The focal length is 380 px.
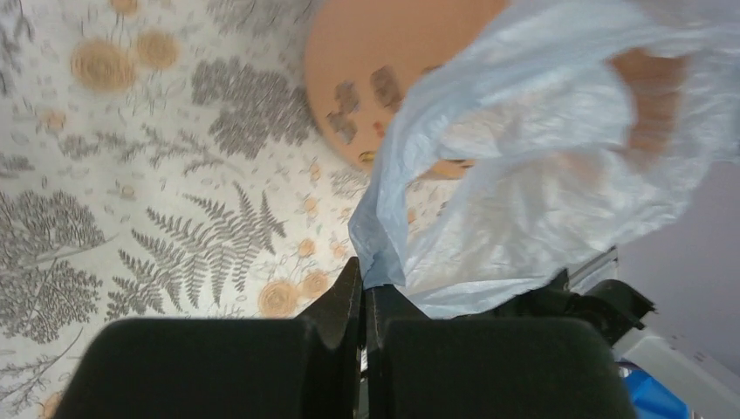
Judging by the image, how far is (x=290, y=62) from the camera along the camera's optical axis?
14.23 inches

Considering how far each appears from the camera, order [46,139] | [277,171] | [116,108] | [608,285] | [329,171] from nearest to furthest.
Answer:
[46,139] → [116,108] → [277,171] → [329,171] → [608,285]

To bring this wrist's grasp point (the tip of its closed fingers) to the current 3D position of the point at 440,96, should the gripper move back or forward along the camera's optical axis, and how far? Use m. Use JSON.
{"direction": "back", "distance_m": 0.024}

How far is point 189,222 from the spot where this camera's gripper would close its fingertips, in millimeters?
223

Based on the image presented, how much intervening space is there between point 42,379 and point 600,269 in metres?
0.843

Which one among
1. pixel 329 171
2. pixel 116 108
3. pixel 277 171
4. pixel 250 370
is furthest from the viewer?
pixel 329 171

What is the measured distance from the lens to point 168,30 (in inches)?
11.85

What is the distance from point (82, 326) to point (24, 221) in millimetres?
84

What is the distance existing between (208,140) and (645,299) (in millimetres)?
561

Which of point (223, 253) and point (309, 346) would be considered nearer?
point (309, 346)

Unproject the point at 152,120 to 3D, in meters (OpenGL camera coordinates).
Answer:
(-0.175, 0.074, -0.296)

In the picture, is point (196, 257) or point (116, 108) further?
point (196, 257)

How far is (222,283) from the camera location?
33.0 centimetres

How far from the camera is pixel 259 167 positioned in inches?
13.66

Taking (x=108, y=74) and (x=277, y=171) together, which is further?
(x=277, y=171)

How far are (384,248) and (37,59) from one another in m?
0.297

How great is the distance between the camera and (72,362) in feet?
0.887

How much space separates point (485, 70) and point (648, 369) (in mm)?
515

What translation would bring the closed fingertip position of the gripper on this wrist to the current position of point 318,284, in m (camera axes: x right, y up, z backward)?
(-0.053, -0.053, -0.234)

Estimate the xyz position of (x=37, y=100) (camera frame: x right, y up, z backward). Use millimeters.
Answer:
(-231, 78, -256)

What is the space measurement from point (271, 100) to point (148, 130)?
0.356ft

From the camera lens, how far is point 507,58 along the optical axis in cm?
13.4

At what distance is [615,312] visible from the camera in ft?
1.567

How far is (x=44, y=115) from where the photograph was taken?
0.258 meters

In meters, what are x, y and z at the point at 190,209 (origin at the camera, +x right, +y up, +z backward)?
(-0.152, 0.004, -0.314)

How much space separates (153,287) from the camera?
0.980ft

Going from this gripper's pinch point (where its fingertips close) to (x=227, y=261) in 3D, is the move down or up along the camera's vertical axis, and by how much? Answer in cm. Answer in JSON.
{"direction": "down", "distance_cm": 2.4}
